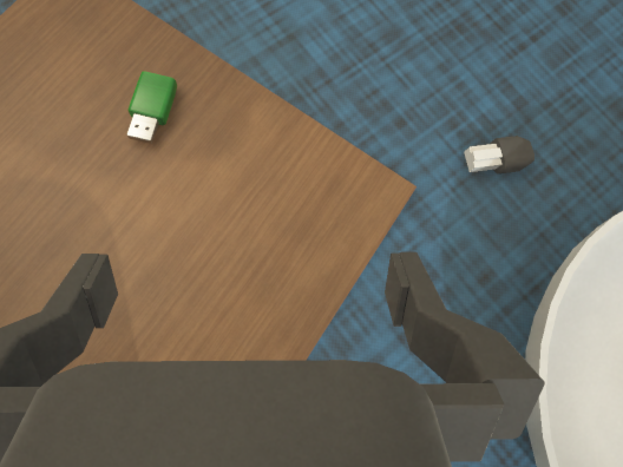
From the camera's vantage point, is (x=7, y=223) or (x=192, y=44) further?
(x=192, y=44)

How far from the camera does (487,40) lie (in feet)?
0.900

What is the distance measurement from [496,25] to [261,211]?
0.590 ft

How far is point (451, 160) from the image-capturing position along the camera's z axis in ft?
0.830

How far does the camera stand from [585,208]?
0.841 feet

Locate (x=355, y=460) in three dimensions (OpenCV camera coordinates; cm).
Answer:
(0.6, 3.4, 7.1)

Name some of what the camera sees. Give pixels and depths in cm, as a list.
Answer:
- USB stick (150, 105): 22.6 cm
- plug (500, 155): 24.4 cm

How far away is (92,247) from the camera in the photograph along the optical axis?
0.217 meters

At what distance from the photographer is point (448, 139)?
0.256 m

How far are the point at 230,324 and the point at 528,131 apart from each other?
0.190 meters

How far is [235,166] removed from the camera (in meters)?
0.235

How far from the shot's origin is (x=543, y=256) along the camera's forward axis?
24.7 centimetres

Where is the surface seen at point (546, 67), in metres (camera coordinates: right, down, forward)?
(0.135, -0.096, 0.275)

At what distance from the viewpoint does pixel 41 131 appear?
0.226 m

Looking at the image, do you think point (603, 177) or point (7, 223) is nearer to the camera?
point (7, 223)

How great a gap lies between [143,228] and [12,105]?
0.093 metres

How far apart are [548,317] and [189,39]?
0.217m

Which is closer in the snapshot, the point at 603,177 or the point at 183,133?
the point at 183,133
